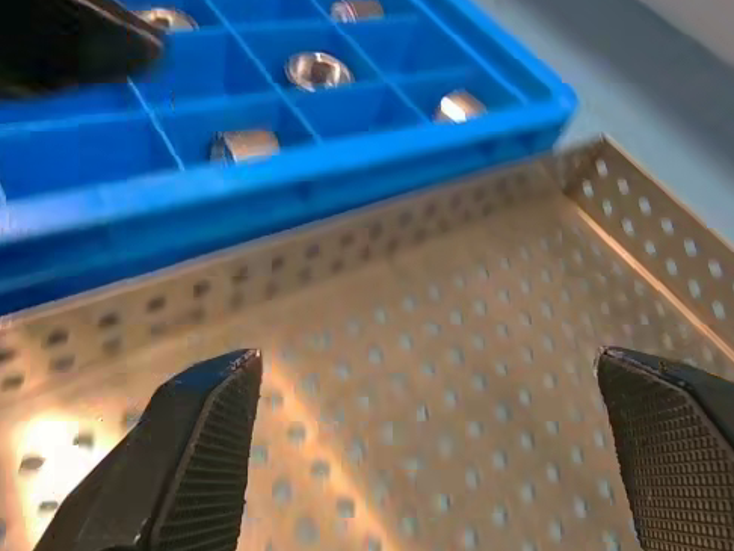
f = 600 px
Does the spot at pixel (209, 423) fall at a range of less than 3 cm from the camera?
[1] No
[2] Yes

1

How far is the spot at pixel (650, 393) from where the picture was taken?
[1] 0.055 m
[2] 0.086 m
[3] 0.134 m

2

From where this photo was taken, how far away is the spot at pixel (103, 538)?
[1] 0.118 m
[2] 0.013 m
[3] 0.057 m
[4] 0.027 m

3

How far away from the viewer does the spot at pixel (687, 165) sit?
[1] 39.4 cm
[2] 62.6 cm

1

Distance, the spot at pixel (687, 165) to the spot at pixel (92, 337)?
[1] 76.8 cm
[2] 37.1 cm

2

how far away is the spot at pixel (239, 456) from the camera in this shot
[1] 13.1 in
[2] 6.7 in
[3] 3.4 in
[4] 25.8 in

3

